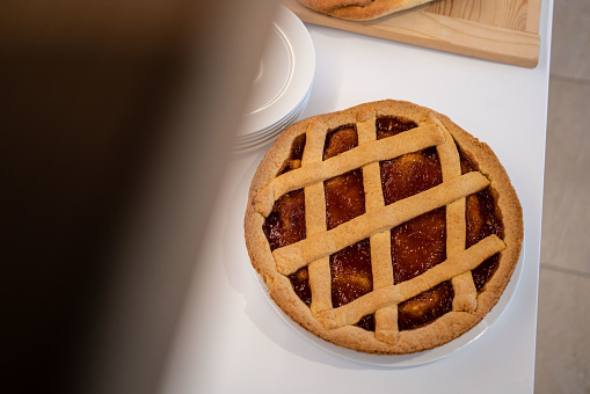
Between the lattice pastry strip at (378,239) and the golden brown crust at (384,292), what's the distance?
About 5.4 cm
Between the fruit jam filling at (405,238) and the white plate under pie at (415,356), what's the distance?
About 11.9 cm
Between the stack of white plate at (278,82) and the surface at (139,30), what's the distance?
About 50.1 cm
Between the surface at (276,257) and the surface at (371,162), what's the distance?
About 14.0 cm
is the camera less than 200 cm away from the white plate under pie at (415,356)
Yes
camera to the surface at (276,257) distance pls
About 83.2 cm
